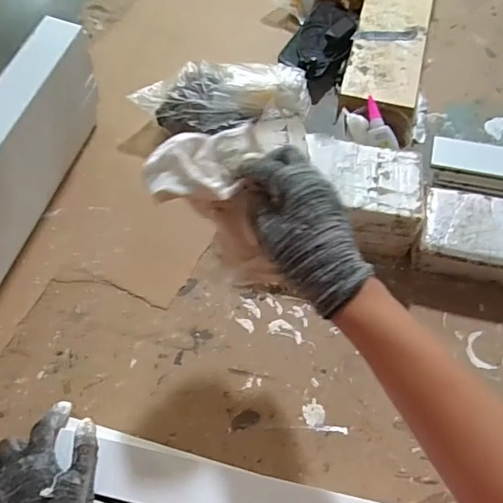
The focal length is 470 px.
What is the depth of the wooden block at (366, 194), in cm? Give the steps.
Opposite edges: (364, 145), (364, 254)
True span ≈ 14.1 cm
Apparent span = 254 - 145 = 109 px
Distance = focal length × true span / apparent span = 470 × 14.1 / 109 = 60.8 cm
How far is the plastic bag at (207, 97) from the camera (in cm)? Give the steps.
Opposite edges: (129, 100), (309, 94)
True span ≈ 26.2 cm
Apparent span = √((309 - 129)² + (100 - 94)²) = 180 px
Distance = focal length × true span / apparent span = 470 × 26.2 / 180 = 68.4 cm
